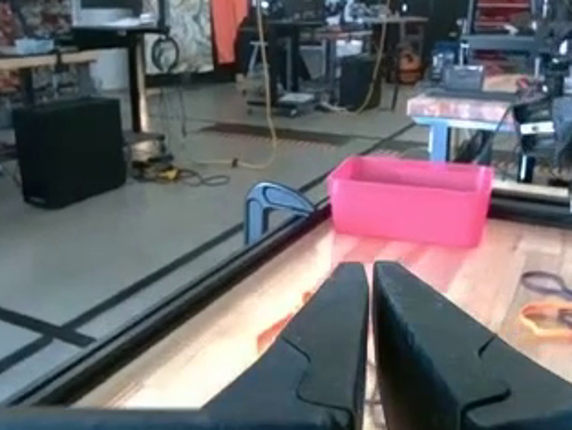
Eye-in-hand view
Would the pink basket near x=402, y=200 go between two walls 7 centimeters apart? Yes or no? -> No.
